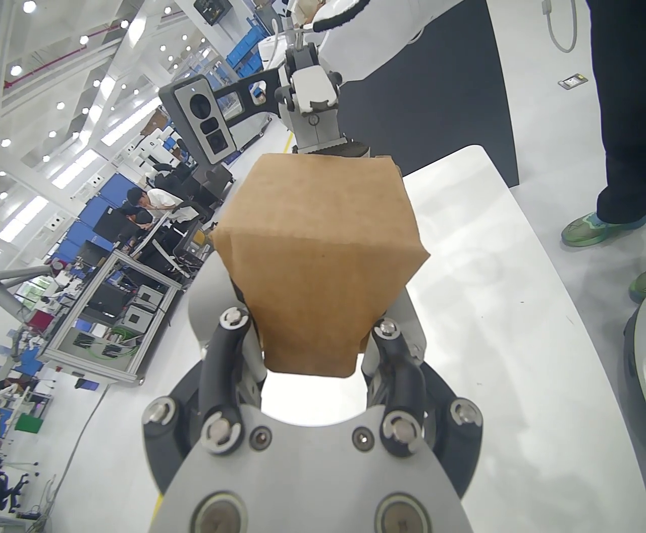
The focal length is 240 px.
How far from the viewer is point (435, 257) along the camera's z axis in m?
0.446

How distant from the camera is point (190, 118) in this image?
192mm

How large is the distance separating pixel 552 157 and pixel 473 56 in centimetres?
73.8

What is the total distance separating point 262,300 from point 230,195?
15.443 ft

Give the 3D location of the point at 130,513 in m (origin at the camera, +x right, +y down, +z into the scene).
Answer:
(-1.306, 1.721, 1.507)

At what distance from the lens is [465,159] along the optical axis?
0.521 meters

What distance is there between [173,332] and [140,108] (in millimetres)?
6462

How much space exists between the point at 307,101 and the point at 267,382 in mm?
535

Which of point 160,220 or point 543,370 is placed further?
point 160,220

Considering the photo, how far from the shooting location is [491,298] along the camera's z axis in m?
0.352

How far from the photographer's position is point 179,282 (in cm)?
318.9

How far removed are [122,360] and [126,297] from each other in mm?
948

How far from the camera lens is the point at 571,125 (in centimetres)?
111.1

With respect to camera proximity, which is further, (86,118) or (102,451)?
(86,118)

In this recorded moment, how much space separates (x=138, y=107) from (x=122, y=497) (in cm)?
780.2

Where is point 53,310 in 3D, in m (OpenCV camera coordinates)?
(-2.756, 0.422, 2.347)

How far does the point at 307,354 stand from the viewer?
11.6cm

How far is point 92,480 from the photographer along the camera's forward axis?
6.741 ft

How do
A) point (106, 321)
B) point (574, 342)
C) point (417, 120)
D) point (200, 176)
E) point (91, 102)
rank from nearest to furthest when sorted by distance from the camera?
point (574, 342) → point (417, 120) → point (106, 321) → point (200, 176) → point (91, 102)

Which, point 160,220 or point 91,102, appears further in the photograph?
point 91,102

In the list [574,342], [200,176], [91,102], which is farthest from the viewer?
[91,102]

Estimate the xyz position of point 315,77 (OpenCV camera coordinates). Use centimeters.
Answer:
(0.0, -13.5, 16.5)

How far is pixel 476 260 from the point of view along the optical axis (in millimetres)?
395
